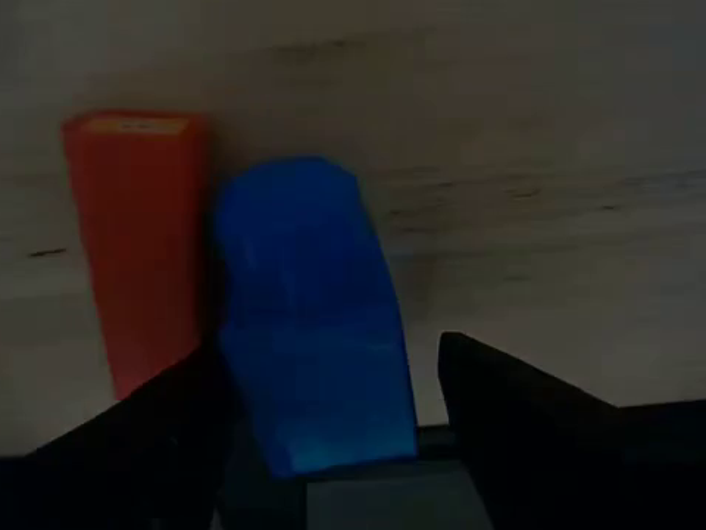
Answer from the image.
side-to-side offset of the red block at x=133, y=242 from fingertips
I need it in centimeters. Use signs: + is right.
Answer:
-4.3
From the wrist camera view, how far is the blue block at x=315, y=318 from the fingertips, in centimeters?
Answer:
2.8
